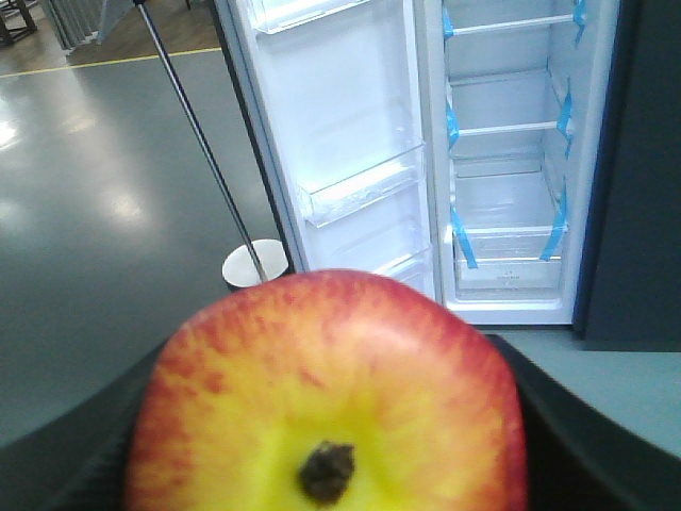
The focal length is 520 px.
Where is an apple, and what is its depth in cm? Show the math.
Location: (327, 389)
Endpoints: (147, 390), (515, 390)
Size in pixels = 515 − 147 = 368 px
Physical size ≈ 6.1 cm
Depth = focal length × physical size ÷ size in pixels = 520 × 6.1 ÷ 368 = 8.6 cm
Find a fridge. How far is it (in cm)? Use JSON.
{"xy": [427, 132], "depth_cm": 110.6}
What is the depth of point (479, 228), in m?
1.489
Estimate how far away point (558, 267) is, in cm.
147.1
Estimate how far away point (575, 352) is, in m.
1.487
